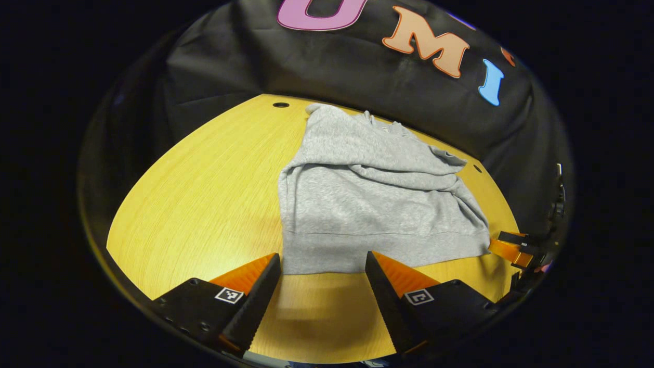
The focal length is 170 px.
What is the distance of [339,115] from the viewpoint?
1.000ft

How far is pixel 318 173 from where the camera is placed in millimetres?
237

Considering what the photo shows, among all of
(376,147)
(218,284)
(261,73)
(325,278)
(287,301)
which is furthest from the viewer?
(261,73)

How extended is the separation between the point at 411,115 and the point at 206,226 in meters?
0.675

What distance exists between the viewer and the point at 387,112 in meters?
0.523

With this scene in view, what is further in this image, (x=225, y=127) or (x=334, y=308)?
(x=225, y=127)

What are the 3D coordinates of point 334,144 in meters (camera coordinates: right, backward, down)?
(0.012, -0.274, -0.076)

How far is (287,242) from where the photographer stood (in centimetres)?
16.0

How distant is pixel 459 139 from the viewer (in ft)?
1.691

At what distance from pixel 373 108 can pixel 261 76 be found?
43.7 centimetres

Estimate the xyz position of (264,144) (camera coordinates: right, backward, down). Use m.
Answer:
(-0.115, -0.285, -0.084)

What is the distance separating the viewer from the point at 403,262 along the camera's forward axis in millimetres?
164

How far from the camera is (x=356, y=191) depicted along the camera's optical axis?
0.230m

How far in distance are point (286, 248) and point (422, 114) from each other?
2.122ft

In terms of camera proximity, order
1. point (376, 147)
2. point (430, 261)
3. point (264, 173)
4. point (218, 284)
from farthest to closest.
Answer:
1. point (376, 147)
2. point (264, 173)
3. point (430, 261)
4. point (218, 284)

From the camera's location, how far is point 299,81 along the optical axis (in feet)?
1.569

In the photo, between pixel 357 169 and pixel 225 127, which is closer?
pixel 357 169

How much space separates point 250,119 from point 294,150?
0.183 m

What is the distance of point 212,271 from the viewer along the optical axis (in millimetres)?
115

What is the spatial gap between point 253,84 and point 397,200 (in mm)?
646

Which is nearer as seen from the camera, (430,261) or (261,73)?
(430,261)

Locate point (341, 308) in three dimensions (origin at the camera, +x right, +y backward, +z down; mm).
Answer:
(15, -117, 137)

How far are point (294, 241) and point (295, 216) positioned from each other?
3.4 cm
